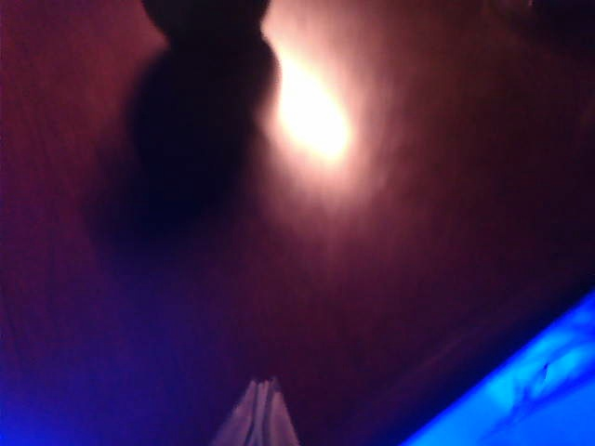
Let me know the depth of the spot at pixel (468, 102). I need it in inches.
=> 9 inches, roughly.
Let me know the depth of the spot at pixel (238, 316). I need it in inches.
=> 6 inches, roughly.
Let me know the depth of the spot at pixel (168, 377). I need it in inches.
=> 6 inches, roughly.
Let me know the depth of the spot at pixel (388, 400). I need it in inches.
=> 5 inches, roughly.
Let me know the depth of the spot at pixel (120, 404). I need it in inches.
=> 6 inches, roughly.
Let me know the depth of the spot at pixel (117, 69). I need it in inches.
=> 10 inches, roughly.
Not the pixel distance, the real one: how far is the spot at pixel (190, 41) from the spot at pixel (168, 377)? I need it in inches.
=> About 8 inches, straight-line.
